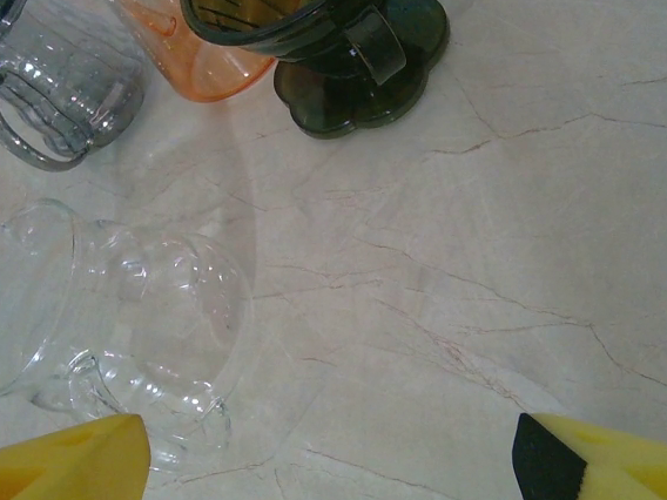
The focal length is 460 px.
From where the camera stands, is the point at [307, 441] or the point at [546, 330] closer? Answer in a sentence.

The nearer one is the point at [546, 330].

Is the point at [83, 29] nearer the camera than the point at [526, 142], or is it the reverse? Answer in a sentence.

That would be the point at [526, 142].

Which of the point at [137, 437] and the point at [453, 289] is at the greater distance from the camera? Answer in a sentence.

The point at [453, 289] is the more distant one.

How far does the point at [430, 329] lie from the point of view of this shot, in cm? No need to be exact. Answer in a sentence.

That's 19 cm.

